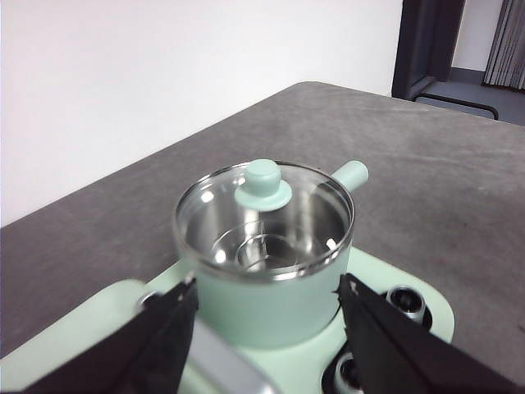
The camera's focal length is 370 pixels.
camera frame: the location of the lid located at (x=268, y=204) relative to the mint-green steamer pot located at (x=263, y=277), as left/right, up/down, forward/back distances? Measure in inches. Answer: 0.1 inches to the right, 2.0 inches up, 1.3 inches forward
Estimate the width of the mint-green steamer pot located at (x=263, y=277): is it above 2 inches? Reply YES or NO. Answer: YES
